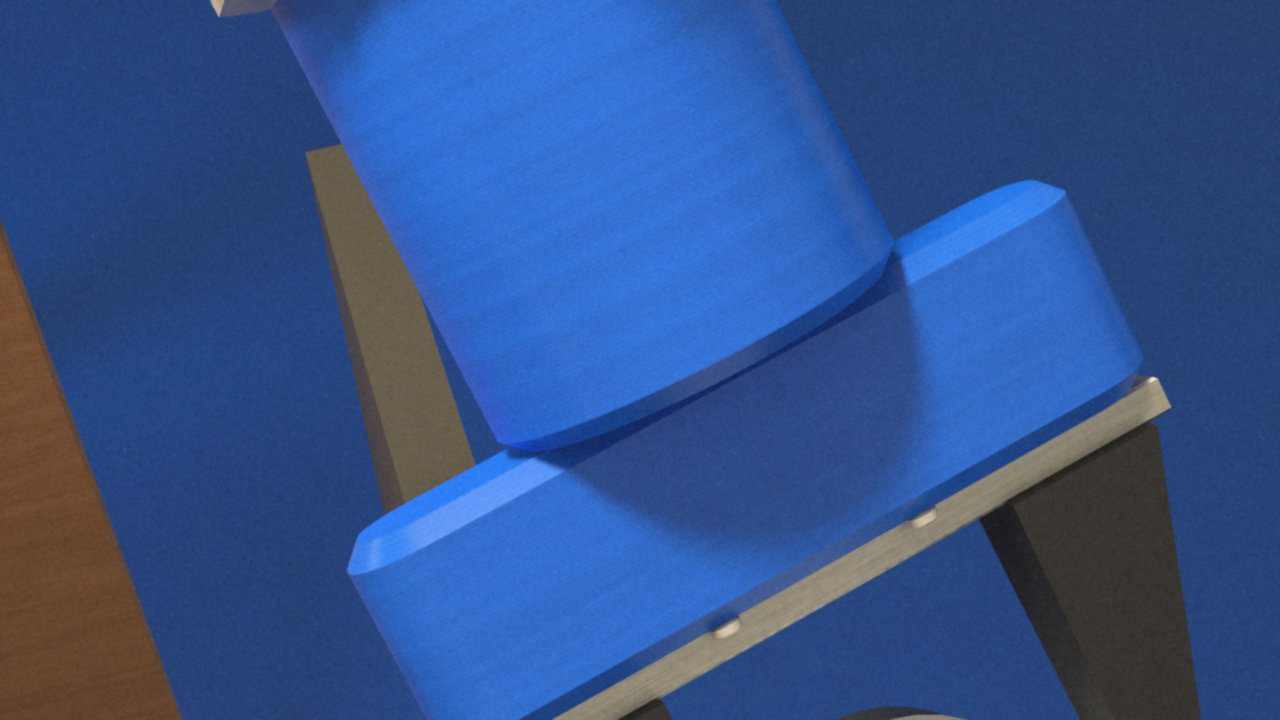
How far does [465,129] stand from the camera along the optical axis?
0.860ft

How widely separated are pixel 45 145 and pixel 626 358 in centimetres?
224.0

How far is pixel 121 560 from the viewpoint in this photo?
1123mm

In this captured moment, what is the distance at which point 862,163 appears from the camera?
226.1 cm

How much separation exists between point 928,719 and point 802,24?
2.179m

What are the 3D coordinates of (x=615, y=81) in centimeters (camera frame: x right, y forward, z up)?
(-0.3, 25.9, 3.7)

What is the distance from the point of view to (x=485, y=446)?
77.47 inches

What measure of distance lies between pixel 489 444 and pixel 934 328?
1694 mm

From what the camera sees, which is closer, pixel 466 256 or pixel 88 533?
pixel 466 256

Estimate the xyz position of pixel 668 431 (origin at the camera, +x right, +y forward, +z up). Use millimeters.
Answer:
(4, 283, -10)

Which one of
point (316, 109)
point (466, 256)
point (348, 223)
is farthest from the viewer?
point (316, 109)

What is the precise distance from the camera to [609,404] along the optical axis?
267 mm

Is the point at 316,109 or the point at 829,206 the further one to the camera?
the point at 316,109

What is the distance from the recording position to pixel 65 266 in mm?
2206

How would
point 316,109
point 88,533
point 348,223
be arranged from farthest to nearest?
point 316,109 → point 88,533 → point 348,223

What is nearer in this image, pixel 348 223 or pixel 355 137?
pixel 355 137

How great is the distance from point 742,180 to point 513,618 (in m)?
0.070

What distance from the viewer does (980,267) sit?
0.290 meters

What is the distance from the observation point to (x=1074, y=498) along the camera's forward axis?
0.979 feet

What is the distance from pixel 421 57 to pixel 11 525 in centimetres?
87.6

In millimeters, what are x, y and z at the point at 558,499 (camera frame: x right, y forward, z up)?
(-12, 280, -20)

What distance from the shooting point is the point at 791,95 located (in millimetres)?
274

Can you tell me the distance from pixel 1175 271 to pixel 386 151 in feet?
6.323
